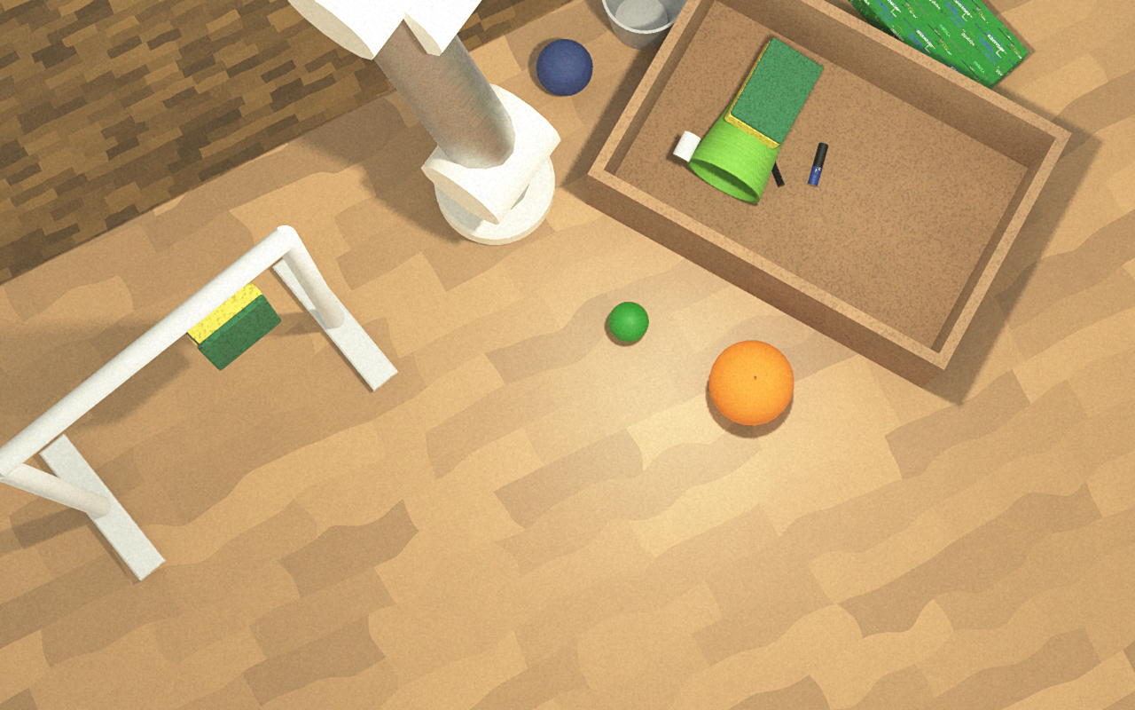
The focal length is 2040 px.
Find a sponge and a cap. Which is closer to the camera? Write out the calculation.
Sponge: at (234, 326), depth ≈ 176.7 cm
Cap: at (686, 145), depth ≈ 198.2 cm
Compare the depths: 176.7 < 198.2
Answer: sponge
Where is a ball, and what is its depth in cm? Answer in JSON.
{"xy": [629, 321], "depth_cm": 198.7}
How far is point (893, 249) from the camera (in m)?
2.037
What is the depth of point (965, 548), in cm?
199.3
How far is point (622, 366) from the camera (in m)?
2.020
